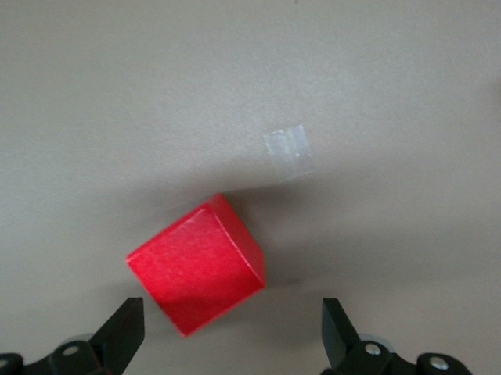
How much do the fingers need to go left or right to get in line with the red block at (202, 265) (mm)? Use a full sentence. Compared with the fingertips, the red block at (202, 265) sits off to the side by 13 mm left.
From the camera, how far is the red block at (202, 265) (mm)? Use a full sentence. The image puts the red block at (202, 265) at a depth of 139 mm.
